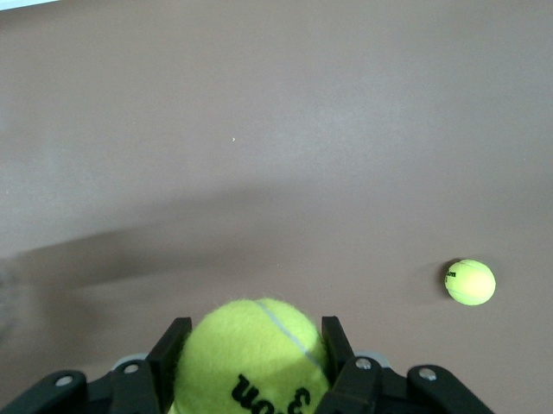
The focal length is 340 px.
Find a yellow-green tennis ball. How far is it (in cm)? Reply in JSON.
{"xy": [469, 279], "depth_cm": 48.9}
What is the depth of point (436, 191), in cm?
52.5
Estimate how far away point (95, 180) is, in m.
0.518
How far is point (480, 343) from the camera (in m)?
0.561
